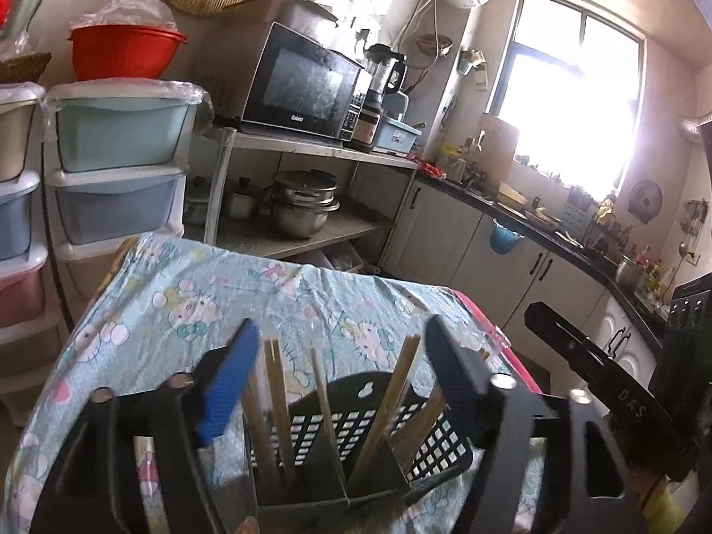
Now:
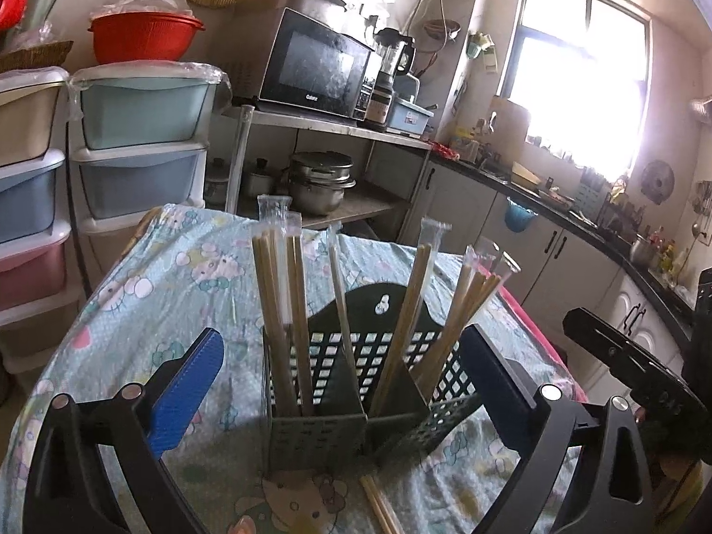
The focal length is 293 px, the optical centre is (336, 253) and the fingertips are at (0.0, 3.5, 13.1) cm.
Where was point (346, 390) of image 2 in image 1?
[328, 464]
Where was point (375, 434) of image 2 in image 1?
[357, 503]
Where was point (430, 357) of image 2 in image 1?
[414, 426]
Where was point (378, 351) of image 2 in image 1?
[360, 424]
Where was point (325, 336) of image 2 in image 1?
[306, 417]
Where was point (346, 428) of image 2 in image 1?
[328, 508]
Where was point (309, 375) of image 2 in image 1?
[291, 447]
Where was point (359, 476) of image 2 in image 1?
[342, 530]
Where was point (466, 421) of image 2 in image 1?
[447, 482]
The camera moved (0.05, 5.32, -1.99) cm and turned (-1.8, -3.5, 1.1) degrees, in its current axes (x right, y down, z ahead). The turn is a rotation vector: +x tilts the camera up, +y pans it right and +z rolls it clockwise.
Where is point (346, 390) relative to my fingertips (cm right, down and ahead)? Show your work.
Same point in image 1: (328, 464)
Lens distortion: too large to triangulate
Depth by eye: about 20.1 cm
Right of the camera: about 0.7 cm
Down from the camera: about 10.2 cm
From the fingertips = (right, down, depth) - fingertips = (0.7, 10.2, 20.1) - (0.0, 3.5, 13.1) = (0.7, 6.7, 7.0) cm
Is that point where the fingertips would close? no
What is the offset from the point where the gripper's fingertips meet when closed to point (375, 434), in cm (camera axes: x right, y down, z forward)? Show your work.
Same point in image 1: (357, 503)
Lens distortion: too large to triangulate
Depth by eye: about 19.1 cm
Right of the camera: about 2.9 cm
Down from the camera: about 13.8 cm
From the fingertips = (right, down, depth) - fingertips = (2.9, 13.8, 19.1) - (0.0, 3.5, 13.1) = (2.9, 10.3, 6.0) cm
Is that point where the fingertips would close? no
